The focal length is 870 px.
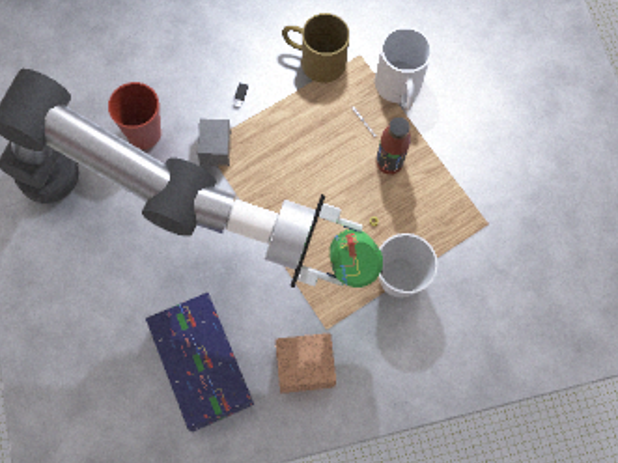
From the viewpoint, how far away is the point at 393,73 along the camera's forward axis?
1.348 m

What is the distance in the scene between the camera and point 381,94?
1.431 meters

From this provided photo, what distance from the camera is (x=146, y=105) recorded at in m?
1.371

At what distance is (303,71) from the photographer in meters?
1.450

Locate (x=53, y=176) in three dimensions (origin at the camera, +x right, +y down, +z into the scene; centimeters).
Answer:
(-39.3, -8.5, 133.3)

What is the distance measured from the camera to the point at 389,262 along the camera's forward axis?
4.415 ft

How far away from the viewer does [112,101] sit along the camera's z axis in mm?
1317

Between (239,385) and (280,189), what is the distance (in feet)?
1.071

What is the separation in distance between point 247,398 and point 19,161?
0.471 meters

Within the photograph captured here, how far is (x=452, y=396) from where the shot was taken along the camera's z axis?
4.235ft

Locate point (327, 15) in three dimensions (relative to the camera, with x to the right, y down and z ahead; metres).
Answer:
(0.030, -0.347, 1.380)

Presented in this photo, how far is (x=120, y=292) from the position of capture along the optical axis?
4.359 ft

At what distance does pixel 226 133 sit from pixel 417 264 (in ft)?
1.182

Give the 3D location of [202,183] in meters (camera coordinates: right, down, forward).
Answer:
(-0.138, -0.062, 1.126)

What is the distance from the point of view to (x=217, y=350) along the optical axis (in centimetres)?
124.4
